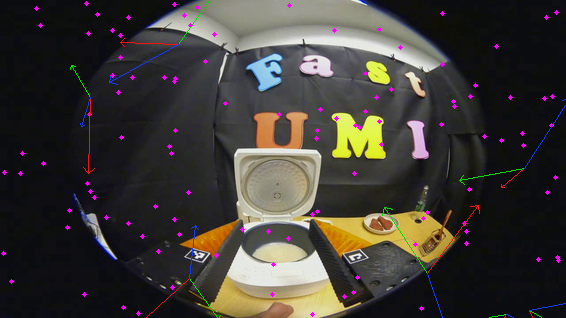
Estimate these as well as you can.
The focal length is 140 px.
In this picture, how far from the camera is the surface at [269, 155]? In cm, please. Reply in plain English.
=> Depth: 34.2 centimetres.
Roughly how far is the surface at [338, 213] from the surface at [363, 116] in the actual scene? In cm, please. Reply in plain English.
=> approx 65.7 centimetres
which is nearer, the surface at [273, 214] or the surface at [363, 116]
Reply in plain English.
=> Should be the surface at [273, 214].
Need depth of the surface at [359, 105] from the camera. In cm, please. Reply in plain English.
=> 67.3 centimetres, roughly.
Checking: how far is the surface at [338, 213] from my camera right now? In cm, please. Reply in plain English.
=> 72.3 centimetres or so.
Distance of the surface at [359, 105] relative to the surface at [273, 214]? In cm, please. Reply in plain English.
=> My estimate is 78.0 centimetres.
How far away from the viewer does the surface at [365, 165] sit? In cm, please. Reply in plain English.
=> It's about 68.8 centimetres away.
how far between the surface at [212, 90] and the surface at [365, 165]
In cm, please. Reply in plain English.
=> I'd say 108.4 centimetres.
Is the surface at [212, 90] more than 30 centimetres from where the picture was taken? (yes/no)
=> Yes.
